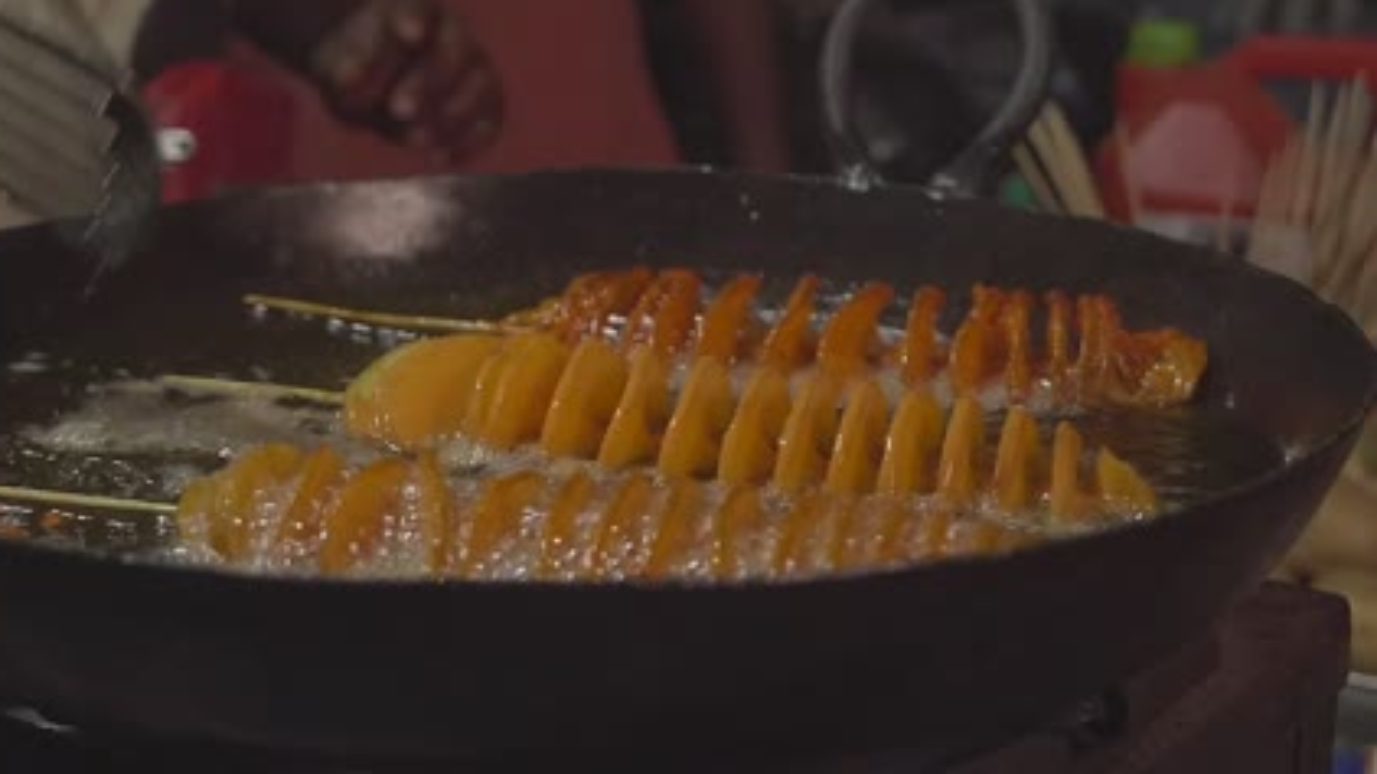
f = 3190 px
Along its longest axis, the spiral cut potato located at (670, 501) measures 23.4 centimetres.
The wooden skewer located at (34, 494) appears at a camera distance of 81.0 centimetres.
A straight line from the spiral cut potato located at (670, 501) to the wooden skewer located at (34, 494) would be 17.0 centimetres long.
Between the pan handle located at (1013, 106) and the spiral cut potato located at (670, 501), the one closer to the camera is the spiral cut potato.
